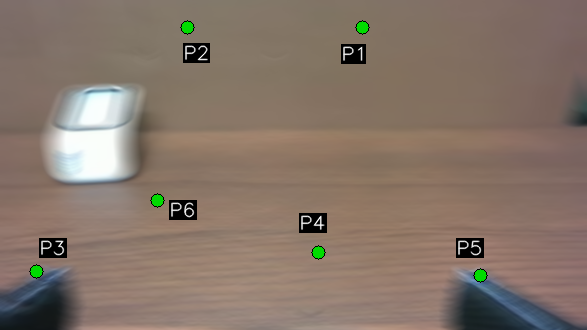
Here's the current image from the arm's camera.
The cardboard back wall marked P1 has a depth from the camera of 56.9 centimetres.
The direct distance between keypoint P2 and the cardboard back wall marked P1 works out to 25.4 centimetres.
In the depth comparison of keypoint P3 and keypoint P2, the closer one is keypoint P3.
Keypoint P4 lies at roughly 38.2 centimetres from the camera.
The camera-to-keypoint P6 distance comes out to 45.1 centimetres.
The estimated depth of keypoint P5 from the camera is 9.2 centimetres.
